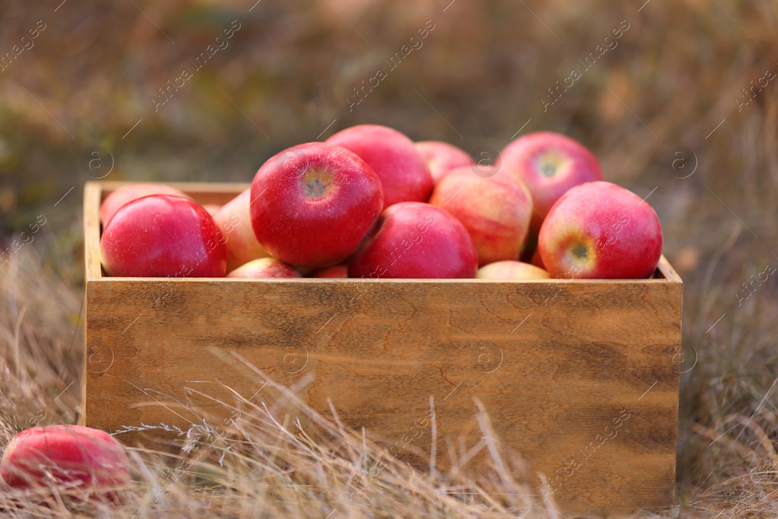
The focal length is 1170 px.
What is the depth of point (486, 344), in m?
0.668
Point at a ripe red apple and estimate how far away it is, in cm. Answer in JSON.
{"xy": [314, 205], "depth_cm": 68.2}
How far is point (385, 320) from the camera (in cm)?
66.1
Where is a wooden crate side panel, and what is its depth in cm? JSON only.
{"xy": [413, 363], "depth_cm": 66.9}
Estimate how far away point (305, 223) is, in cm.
68.1
